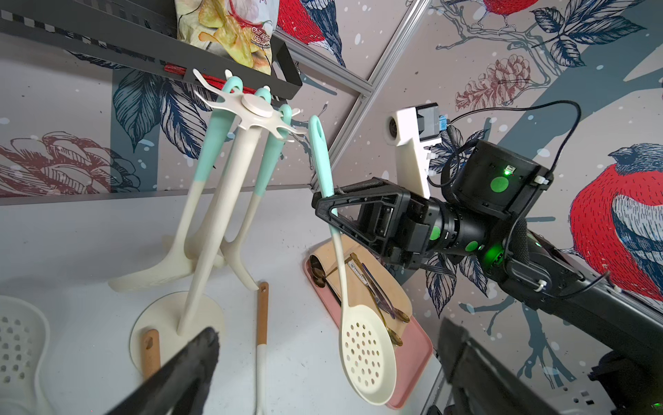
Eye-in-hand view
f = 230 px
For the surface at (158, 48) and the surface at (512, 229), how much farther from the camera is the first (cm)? 5.9 cm.
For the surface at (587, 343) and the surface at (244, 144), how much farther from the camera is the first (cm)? 32.6 cm.
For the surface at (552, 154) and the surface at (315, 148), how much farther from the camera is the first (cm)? 33.6 cm.
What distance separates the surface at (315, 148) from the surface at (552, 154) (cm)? 63.6 cm.
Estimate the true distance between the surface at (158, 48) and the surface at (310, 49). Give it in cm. 36.2 cm.
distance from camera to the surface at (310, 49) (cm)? 56.7 cm.
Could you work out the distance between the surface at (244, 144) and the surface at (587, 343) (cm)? 83.0 cm.
